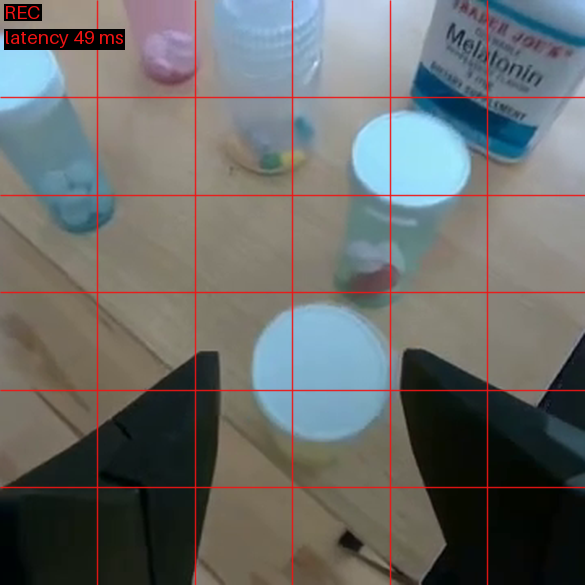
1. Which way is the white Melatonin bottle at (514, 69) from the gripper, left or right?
Right.
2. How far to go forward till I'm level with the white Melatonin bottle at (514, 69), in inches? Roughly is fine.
Approximately 3 in.
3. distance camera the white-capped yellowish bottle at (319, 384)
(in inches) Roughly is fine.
Approximately 4 in.
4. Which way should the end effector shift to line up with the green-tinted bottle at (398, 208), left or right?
Right.
